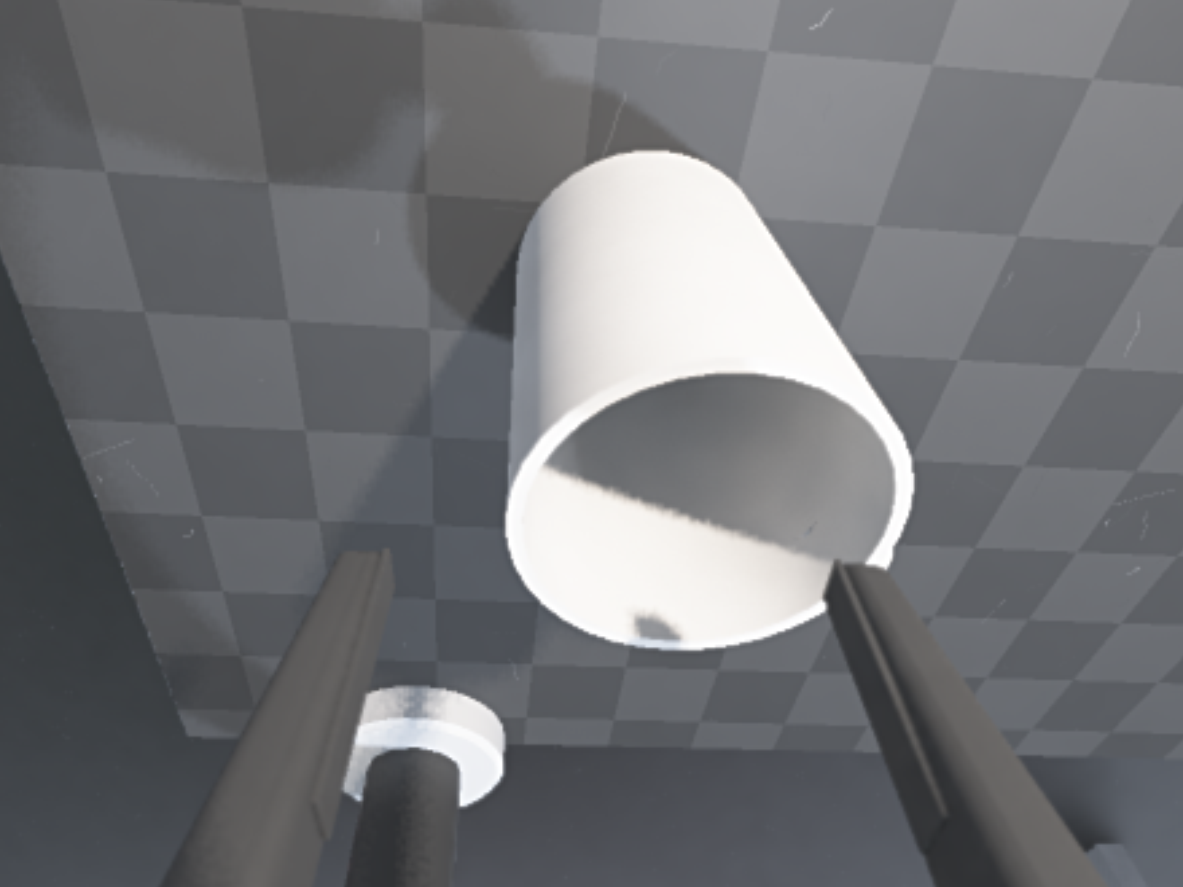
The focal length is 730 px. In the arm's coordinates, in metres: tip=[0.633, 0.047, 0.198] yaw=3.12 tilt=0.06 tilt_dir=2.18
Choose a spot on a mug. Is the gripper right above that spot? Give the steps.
Mug: pixel (686, 460)
Going straight down, the gripper lands at: (574, 240)
Error right in the image ≈ 0.033 m
Error up in the image ≈ -0.047 m
Image right, in the arm's axes = (cos(yaw), sin(yaw)) = (cos(3.12), sin(3.12)) = (-1.000, 0.022)
Image up, in the arm's axes = (-sin(yaw), cos(yaw)) = (-0.022, -1.000)
Move = error right · image right + error up · image up = 0.033 · (-1.000, 0.022) + (-0.047) · (-0.022, -1.000) = (-0.032, 0.048) m
Target = tip + move = (0.633, 0.047) + (-0.032, 0.048) = (0.601, 0.095) m
Distance to move = √((-0.032)² + 0.048²) = 0.058 m
Lined up (within 0.02 m)? 0.058 ≥ 0.02, so no
